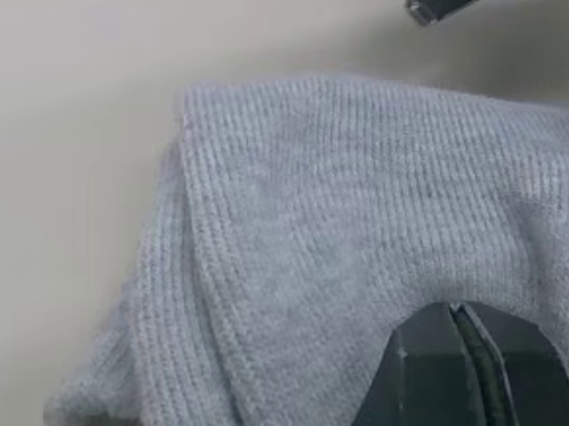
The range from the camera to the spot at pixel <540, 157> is 115mm.
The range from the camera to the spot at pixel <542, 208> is 107mm.
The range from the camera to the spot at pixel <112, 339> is 99mm.
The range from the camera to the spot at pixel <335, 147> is 117mm.
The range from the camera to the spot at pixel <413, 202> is 112mm.
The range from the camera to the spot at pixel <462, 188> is 114mm.
